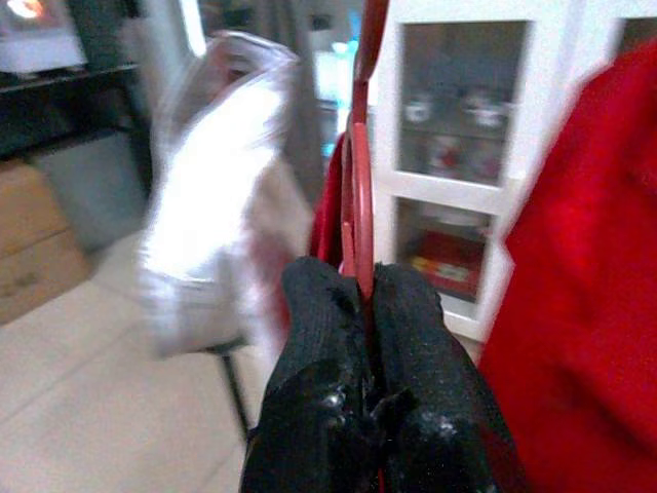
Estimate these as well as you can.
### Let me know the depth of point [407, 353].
about 6.6 centimeters

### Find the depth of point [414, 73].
about 87.6 centimeters

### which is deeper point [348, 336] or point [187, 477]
point [187, 477]

